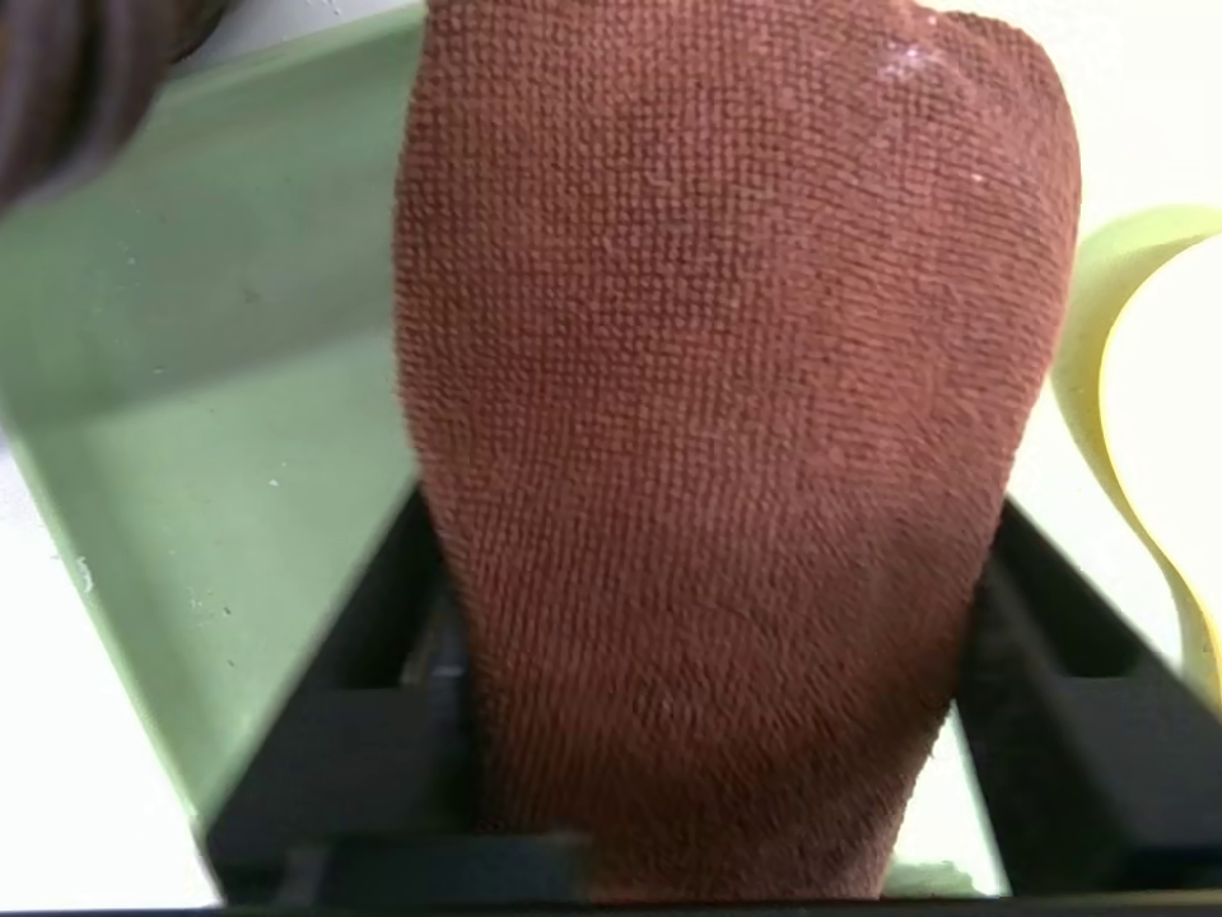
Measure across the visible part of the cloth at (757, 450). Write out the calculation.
Real size ≈ 6.5 cm
Edge pixels: (418, 450), (1015, 450)
Size in pixels = 1015 - 418 = 597 px
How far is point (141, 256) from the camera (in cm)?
13.1
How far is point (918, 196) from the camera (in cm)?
7.9
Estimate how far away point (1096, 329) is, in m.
0.13
